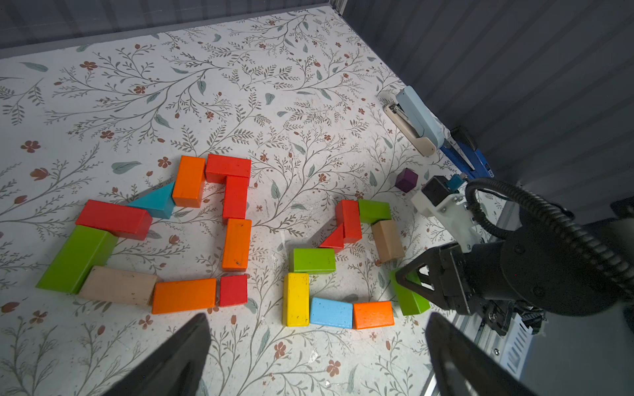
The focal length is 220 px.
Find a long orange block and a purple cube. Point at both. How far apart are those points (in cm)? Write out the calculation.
Long orange block: pixel (190, 179), depth ≈ 29.3 cm
Purple cube: pixel (408, 178), depth ≈ 42.8 cm
Gap across the image ≈ 34.3 cm
Depth gap = 42.8 − 29.3 = 13.5 cm
Distance = √(gap across the image² + depth gap²) = √(34.3² + 13.5²) = 36.9 cm
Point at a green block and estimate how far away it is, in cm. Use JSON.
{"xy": [87, 249], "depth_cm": 22.9}
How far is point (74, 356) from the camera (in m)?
0.216
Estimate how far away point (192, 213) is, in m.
0.304
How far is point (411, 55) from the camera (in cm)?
64.0
